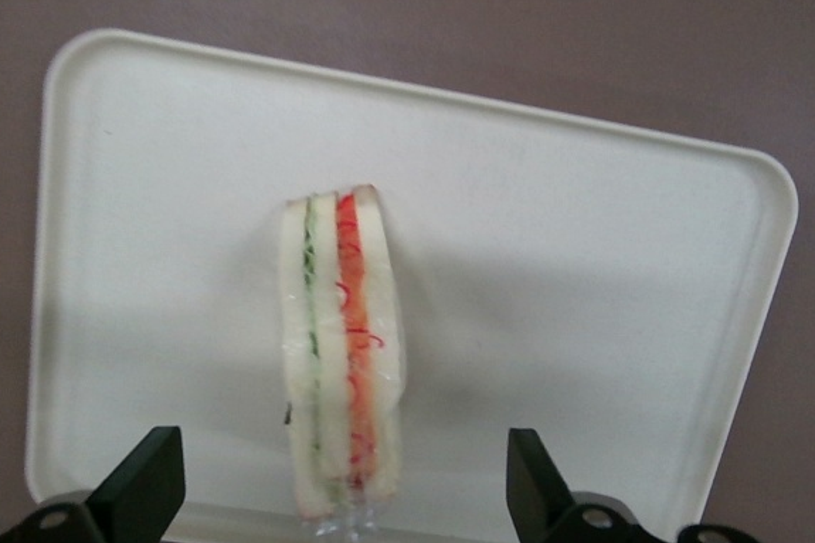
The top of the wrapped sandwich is 86 millimeters above the table.
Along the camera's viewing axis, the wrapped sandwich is 219 millimeters out.
